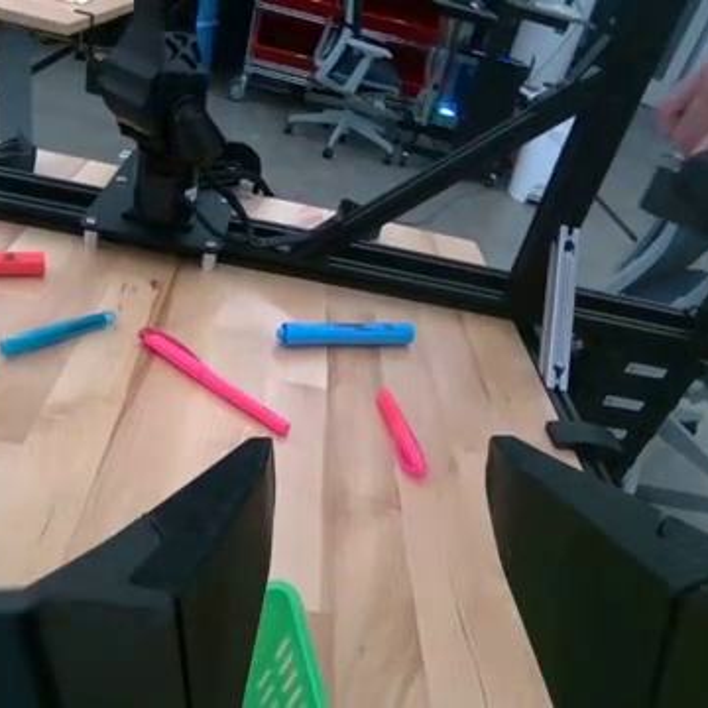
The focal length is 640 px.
Suppose wrapping paper unrolled sideways across the frame reached the pink marker at x=168, y=347 first and the blue marker at x=297, y=333 second. Which edge, right or left, did it start at?
Answer:
Left.
Hauling the blue marker at x=297, y=333 over to the pink marker at x=168, y=347, which side of the blue marker at x=297, y=333 is the trailing side, left or right?
Answer:
Right.
